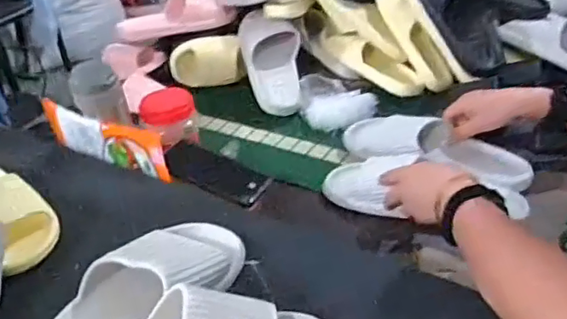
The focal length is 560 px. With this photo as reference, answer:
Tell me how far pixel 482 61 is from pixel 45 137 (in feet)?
2.575

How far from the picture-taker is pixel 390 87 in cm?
115.7

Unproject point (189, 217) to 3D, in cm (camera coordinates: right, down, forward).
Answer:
(-12.5, 7.7, 72.1)

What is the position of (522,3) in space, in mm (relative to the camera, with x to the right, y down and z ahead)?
(455, -296, 1175)

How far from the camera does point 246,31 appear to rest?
113.0 cm

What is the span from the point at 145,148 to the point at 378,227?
0.342 meters

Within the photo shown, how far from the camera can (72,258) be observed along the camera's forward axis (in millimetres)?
620

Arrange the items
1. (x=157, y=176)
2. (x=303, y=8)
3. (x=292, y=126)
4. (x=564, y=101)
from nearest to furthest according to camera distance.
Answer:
(x=157, y=176) → (x=564, y=101) → (x=292, y=126) → (x=303, y=8)

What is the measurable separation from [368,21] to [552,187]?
47.4 cm

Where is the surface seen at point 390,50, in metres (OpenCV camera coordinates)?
(0.206, -0.212, 1.163)

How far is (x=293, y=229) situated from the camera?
2.376ft

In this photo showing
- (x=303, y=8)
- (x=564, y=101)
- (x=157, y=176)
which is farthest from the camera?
(x=303, y=8)

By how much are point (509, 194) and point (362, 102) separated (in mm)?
342

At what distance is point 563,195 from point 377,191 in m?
0.315

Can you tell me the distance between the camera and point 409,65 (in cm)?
115.1

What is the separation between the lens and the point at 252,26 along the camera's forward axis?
3.711ft

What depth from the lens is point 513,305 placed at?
514 mm

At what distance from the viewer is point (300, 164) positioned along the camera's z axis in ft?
3.176

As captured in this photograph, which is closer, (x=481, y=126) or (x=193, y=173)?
(x=193, y=173)

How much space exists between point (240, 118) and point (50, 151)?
1.233 feet

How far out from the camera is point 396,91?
3.754 ft

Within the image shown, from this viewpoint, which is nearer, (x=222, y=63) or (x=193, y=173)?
(x=193, y=173)

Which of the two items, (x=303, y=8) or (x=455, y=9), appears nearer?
(x=455, y=9)
